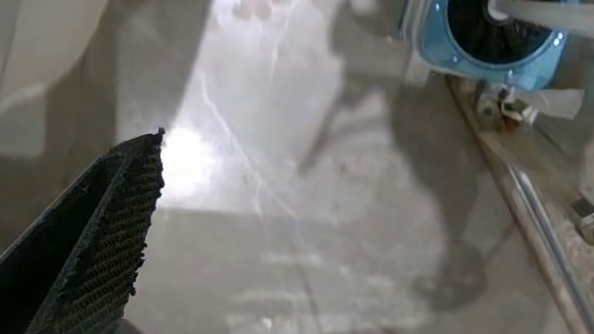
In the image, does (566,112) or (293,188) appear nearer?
(566,112)

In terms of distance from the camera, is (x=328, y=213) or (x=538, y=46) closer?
(x=538, y=46)

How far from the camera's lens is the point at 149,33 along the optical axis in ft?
2.025

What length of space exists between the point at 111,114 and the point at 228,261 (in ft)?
0.618

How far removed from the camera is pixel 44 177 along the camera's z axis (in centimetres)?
66.6

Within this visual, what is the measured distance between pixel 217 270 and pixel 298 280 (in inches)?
3.36

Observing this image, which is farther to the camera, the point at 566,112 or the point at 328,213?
the point at 328,213

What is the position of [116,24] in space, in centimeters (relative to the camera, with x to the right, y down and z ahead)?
(-16.5, -13.1, 61.5)

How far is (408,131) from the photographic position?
2.110 feet

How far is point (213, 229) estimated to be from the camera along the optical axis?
678 millimetres

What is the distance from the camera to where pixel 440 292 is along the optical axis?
694 millimetres

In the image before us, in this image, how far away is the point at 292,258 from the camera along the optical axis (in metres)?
0.685

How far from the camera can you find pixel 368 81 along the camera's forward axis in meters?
0.628

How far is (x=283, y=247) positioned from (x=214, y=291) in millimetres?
90

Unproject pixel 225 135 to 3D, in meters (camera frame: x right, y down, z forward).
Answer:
(-0.070, -0.031, 0.647)

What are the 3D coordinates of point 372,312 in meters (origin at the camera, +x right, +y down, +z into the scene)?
(0.082, 0.157, 0.700)

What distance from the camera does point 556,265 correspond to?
638 millimetres

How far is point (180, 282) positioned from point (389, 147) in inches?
10.26

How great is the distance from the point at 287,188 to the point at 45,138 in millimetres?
240

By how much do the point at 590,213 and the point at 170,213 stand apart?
1.367 ft

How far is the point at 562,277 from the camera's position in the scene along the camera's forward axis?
64.1cm
